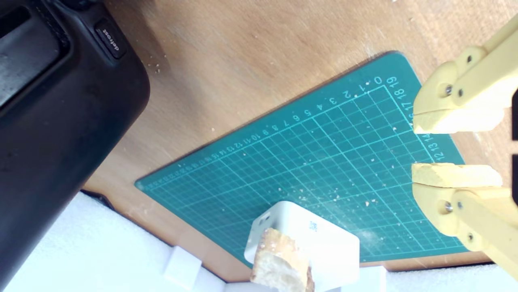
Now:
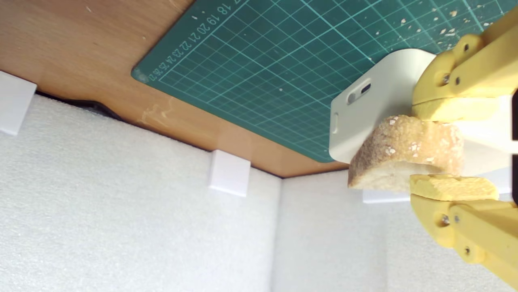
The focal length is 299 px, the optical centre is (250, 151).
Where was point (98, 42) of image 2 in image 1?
[122, 164]
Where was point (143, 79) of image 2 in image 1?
[140, 188]
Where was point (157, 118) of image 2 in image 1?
[140, 213]
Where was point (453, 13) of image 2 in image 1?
[301, 190]
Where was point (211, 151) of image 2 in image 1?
[172, 246]
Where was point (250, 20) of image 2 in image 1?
[207, 172]
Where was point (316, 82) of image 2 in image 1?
[243, 209]
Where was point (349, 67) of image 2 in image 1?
[259, 205]
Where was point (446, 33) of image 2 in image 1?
[301, 198]
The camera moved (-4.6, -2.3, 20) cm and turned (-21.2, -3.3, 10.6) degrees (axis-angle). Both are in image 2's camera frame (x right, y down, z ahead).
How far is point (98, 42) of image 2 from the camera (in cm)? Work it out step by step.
In image 1: (122, 164)
Lens distortion: small
Without the rotation = (122, 164) rotated by (21.2, 3.3, -10.6) degrees = (132, 74)
Shift in x = 132 - 98 = 34 px
Pixels from centre = 132 - 250 = -118 px
Depth = (focal length · move right - pixels from centre · move ahead) / shift = (299 · (-4.6) - (-118) · 20) / 34 = (-1375.4 - (-2360)) / 34 = 984.6 / 34 = 29.0 cm
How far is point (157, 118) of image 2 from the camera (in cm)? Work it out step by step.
In image 1: (140, 213)
Lens distortion: small
Without the rotation = (140, 213) rotated by (21.2, 3.3, -10.6) degrees = (164, 119)
Shift in x = 164 - 157 = 7 px, too small to triangulate
Estimated depth ≈ 43.2 cm
